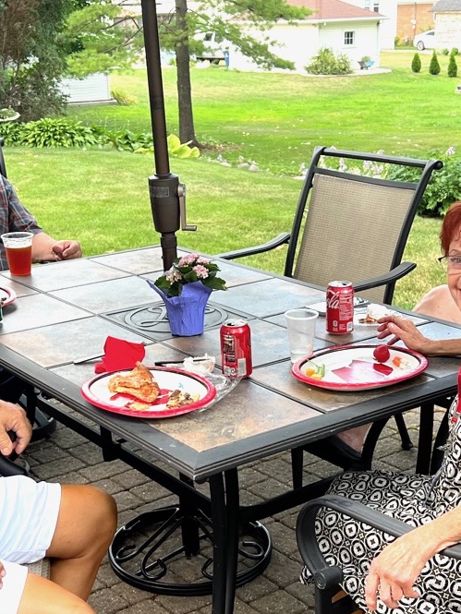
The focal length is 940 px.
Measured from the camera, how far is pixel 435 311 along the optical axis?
376 centimetres

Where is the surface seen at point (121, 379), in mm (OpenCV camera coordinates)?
(-291, 195, 2480)

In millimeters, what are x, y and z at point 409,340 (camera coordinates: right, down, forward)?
(497, 95, 2633)

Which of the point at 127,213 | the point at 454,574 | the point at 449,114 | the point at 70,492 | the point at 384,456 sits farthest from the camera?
the point at 449,114

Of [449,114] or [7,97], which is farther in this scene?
[449,114]

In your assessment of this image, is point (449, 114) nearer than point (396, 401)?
No

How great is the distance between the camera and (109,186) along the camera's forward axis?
10.5m

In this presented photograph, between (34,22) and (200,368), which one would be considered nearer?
(200,368)

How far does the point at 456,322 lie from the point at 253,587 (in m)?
1.37

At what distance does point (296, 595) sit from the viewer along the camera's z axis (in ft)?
9.91

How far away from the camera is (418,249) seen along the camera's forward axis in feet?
24.7

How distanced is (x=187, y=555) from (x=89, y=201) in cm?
681

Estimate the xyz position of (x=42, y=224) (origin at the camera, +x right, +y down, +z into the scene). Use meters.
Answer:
(-1.72, -0.75, 8.60)

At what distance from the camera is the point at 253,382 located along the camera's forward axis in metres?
2.51

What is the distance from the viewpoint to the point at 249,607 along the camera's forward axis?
9.69 feet

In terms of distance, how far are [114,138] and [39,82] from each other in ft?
11.0

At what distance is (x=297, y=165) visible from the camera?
17823 millimetres

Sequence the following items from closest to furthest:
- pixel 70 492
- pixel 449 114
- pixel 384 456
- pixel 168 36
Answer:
pixel 70 492 < pixel 384 456 < pixel 168 36 < pixel 449 114

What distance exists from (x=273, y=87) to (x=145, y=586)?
124 feet

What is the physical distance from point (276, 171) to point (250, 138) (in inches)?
243

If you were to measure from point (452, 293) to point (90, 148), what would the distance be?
40.9ft

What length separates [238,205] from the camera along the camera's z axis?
32.2ft

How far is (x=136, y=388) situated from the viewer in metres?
2.41
